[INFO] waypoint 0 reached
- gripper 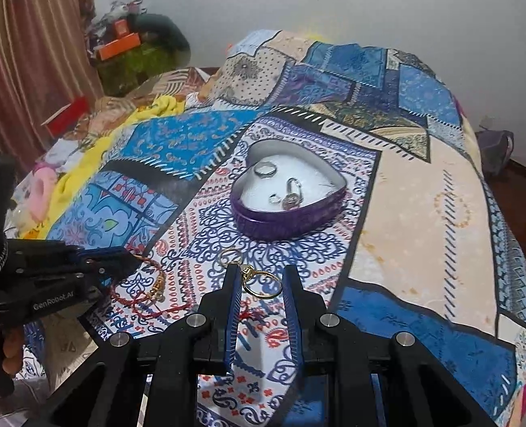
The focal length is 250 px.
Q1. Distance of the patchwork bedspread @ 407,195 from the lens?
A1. 24.6 cm.

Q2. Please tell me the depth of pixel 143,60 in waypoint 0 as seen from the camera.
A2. 129.9 cm.

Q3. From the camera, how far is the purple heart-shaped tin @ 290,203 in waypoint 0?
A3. 20.1 cm.

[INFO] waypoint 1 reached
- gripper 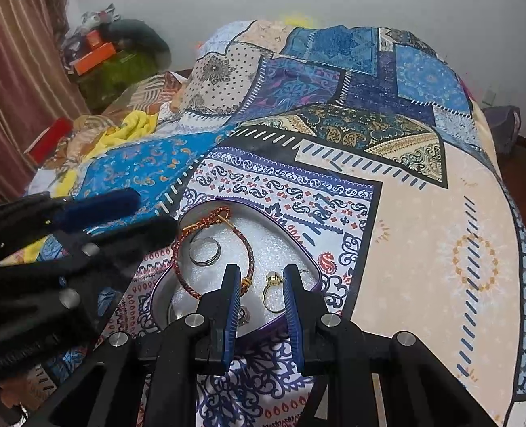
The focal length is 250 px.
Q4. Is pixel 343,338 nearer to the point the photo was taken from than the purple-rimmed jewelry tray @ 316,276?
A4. Yes.

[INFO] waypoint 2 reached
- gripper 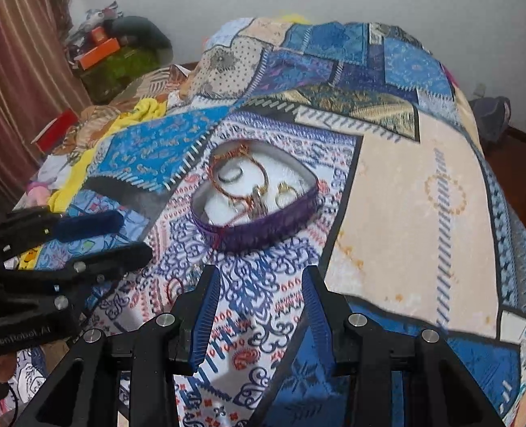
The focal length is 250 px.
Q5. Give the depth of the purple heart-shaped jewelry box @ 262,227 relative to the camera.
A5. 18.0 cm.

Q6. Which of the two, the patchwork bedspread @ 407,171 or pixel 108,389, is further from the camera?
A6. The patchwork bedspread @ 407,171.

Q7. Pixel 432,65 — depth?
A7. 48.8 cm.

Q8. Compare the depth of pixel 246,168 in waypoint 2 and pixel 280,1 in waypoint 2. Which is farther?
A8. Pixel 280,1 in waypoint 2.

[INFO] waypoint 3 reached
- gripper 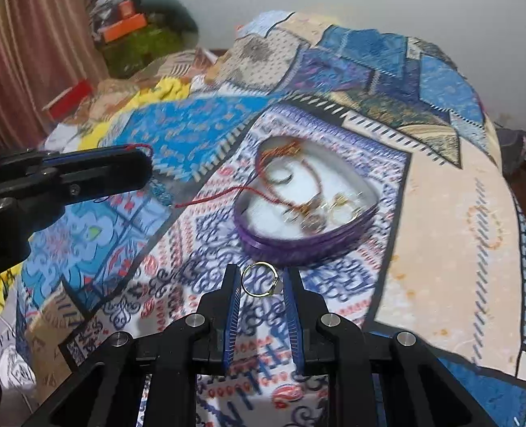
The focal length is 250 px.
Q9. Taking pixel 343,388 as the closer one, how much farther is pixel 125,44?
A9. 109.5 cm.

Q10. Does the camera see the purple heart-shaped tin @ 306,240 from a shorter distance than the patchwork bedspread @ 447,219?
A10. Yes.

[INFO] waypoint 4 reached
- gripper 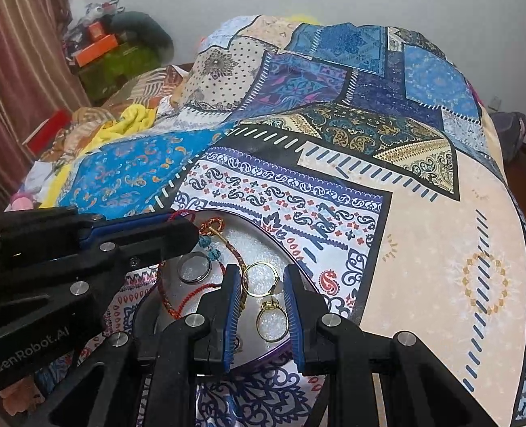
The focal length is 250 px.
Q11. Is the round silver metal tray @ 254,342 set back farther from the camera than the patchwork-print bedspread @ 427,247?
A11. No.

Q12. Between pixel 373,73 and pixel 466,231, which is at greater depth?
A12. Pixel 373,73.

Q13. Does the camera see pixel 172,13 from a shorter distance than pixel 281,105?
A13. No.

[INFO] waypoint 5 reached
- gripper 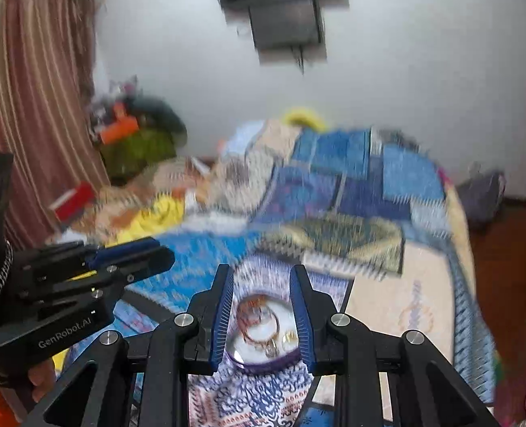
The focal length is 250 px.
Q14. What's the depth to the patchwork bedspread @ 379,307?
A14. 29.9 cm.

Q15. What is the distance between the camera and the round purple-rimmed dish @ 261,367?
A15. 23.3 cm.

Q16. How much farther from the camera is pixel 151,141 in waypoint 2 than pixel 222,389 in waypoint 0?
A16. 20.9 cm.

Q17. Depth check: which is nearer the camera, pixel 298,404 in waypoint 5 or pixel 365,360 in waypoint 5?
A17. Pixel 365,360 in waypoint 5.

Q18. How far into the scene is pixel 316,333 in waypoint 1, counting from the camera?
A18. 7.4 cm.

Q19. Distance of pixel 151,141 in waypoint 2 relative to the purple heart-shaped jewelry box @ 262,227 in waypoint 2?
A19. 24.3 cm.

